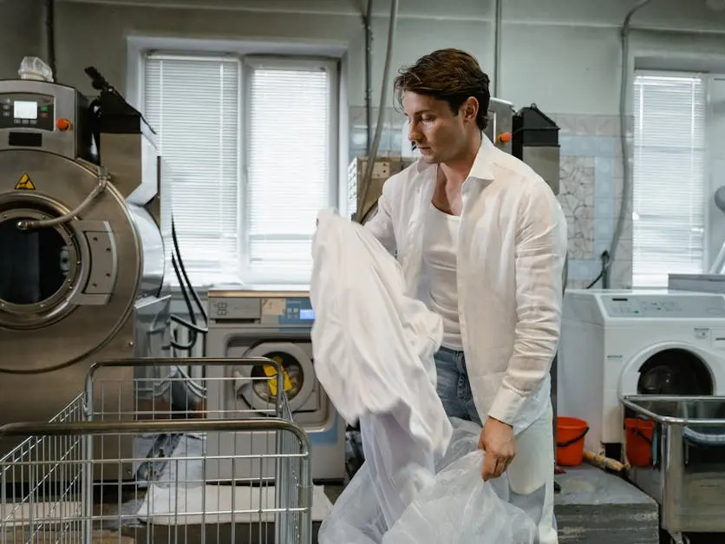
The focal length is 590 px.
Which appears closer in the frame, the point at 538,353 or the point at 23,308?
the point at 538,353

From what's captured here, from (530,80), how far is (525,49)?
19 centimetres

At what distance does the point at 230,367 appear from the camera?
7.87 feet

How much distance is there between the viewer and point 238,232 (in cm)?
354

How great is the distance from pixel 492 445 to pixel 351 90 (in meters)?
2.60

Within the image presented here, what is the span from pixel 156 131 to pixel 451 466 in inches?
115

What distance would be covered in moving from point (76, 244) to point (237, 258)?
1413 millimetres

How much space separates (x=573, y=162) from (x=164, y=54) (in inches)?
98.7

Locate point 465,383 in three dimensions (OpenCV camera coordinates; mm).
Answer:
(246, 267, 1416)

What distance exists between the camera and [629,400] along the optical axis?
98.7 inches

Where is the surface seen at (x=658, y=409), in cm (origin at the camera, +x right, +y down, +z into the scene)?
(125, 58, 252)

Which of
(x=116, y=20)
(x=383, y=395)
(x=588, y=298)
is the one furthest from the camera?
(x=116, y=20)

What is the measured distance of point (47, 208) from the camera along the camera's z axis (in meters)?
2.18

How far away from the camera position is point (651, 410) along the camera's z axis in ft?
8.21

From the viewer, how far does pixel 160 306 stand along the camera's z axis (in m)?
2.66

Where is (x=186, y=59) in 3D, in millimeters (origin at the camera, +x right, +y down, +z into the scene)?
(-1056, -1271, 3474)

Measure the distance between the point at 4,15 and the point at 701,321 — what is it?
3.84 meters

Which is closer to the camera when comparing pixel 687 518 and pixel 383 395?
pixel 383 395

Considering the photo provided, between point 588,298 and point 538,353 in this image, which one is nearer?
point 538,353

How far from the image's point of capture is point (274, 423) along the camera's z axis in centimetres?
98

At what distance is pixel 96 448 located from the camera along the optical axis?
2191 millimetres

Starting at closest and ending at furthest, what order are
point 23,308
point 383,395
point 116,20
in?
point 383,395, point 23,308, point 116,20

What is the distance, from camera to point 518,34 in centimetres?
351
